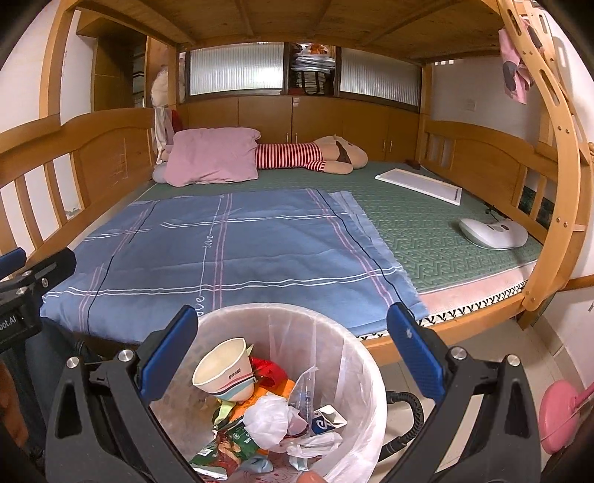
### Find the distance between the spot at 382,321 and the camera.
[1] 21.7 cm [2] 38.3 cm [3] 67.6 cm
[2]

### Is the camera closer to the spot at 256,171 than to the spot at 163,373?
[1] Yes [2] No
[2]

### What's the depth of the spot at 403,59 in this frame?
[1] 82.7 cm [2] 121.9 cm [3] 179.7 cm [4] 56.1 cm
[2]

